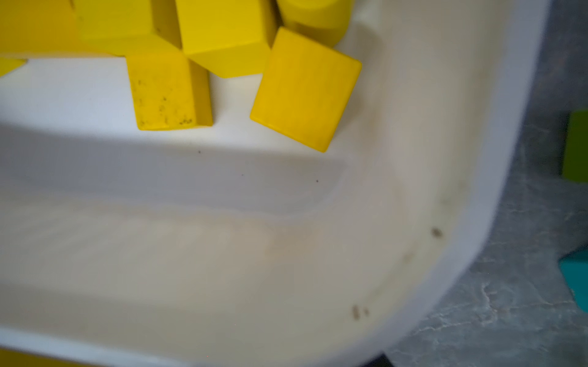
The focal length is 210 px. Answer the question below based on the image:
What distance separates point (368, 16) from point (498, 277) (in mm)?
132

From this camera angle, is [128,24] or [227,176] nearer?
[128,24]

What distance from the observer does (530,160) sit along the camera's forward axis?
0.09m

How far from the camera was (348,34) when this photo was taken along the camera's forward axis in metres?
0.09

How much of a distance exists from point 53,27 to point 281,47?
91 mm

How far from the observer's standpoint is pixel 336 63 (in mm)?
65

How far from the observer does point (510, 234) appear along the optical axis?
9.9 cm

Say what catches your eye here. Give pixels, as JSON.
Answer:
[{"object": "white tray", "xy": [446, 159]}]

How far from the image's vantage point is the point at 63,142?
114 millimetres

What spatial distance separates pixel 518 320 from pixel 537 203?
0.06 m

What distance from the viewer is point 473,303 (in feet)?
0.35

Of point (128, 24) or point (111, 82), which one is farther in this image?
point (111, 82)

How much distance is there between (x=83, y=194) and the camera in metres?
0.12

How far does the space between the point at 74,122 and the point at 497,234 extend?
0.23m

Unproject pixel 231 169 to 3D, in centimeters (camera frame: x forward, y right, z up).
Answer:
(10.6, -3.2, 0.4)

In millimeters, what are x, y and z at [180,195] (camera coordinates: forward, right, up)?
(111, -62, -8)

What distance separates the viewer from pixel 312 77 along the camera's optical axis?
0.07m

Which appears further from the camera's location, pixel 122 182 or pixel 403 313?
pixel 122 182
